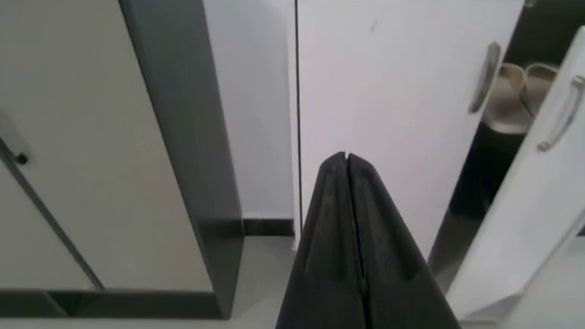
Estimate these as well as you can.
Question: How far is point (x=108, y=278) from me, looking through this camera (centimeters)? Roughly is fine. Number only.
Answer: 79

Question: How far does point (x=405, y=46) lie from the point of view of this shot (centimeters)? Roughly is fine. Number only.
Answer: 43

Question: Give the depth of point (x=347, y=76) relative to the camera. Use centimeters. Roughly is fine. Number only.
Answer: 46

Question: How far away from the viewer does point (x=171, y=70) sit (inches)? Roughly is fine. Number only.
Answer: 22

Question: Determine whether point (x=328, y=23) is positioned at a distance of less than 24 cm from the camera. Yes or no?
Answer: no

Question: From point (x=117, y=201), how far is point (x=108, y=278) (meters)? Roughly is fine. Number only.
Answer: 0.26

